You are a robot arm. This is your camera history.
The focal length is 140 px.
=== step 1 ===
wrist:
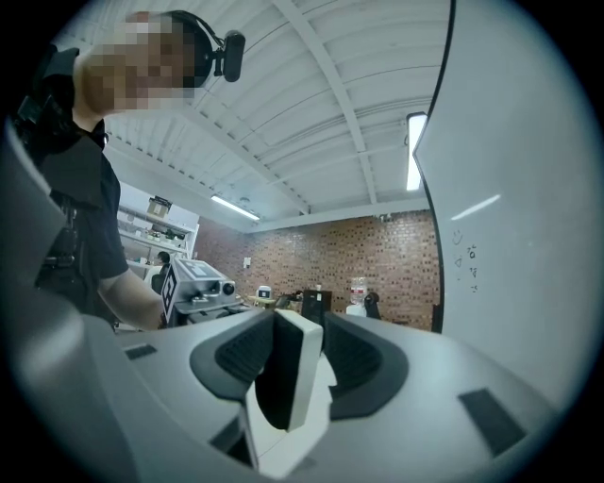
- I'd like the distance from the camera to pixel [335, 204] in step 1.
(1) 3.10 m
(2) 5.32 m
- 1
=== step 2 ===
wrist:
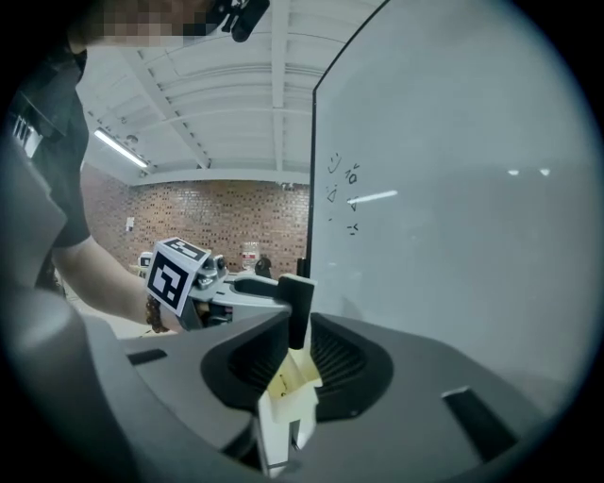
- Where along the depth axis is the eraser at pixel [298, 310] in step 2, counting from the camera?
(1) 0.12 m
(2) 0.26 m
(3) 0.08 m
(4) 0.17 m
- 4
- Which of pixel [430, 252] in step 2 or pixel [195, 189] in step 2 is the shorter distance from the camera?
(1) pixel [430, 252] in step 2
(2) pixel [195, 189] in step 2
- 1
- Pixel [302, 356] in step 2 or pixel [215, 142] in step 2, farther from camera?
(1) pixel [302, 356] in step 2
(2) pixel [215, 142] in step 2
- 2
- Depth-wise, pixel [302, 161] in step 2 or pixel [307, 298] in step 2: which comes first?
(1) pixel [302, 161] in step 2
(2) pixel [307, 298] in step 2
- 2
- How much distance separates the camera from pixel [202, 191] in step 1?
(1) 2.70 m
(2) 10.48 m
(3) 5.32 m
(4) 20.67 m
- 1
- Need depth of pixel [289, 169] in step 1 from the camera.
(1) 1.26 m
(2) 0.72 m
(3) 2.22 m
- 3
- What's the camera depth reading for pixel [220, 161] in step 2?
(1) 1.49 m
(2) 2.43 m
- 2
